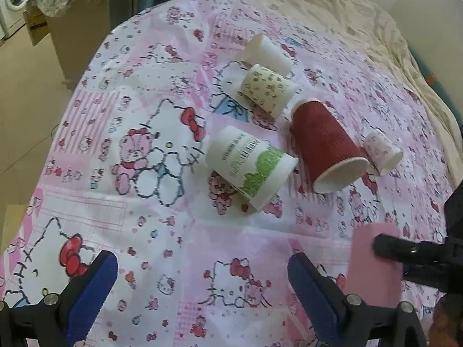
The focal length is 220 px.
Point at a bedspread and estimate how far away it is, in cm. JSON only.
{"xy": [165, 249], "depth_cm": 19.6}
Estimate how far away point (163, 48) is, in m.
0.30
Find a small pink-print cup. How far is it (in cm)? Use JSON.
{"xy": [381, 151], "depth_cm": 28.6}
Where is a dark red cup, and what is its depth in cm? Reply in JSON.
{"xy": [327, 144], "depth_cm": 23.1}
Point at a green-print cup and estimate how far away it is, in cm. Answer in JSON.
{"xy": [249, 167], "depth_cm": 20.1}
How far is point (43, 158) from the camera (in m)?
0.75
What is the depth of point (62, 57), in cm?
58.8
